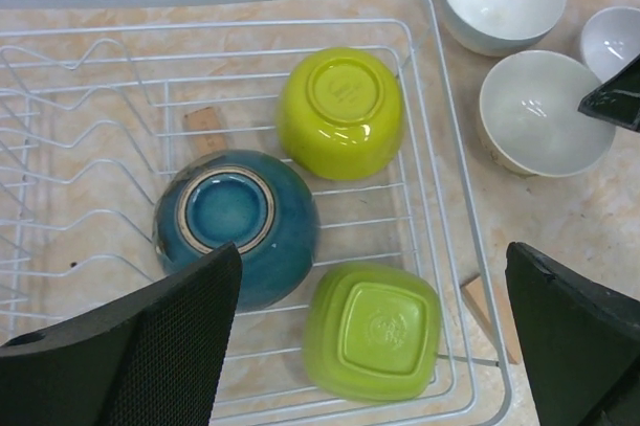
Operator: The dark teal bowl at [238, 219]: which way does the round lime bowl at [341, 113] have to move to get there, right or left?
Robot: left
Operator: Straight-line check: does the dish rack at [81, 154] lie more than 20 centimetres from the fingertips?
Robot: Yes
Operator: Judging by the camera view, is the squarer lime bowl at [373, 331] within 40 centimetres of the gripper's fingertips, straight-line?
Robot: Yes
Operator: Toward the round lime bowl at [341, 113], does the dark teal bowl at [238, 219] need to move up or down in the image?
Robot: up
